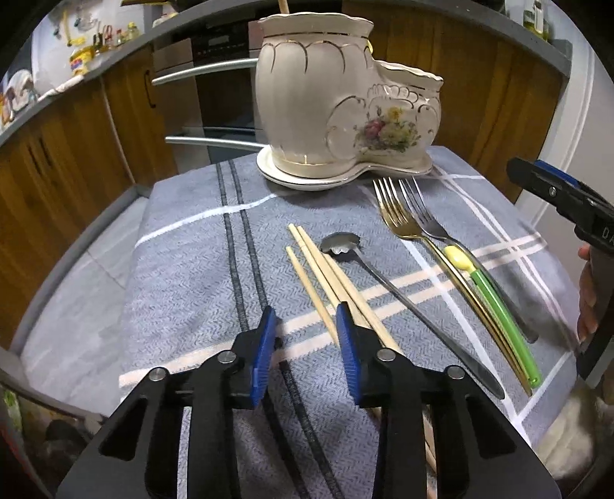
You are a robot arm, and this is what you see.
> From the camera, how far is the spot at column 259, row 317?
5.1 in.
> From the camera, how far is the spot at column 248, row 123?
20.4 in.
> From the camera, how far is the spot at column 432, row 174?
9.7 in.
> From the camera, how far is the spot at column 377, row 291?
5.7 in.
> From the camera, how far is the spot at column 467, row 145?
13.5 in.
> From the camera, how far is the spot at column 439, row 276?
5.9 in.
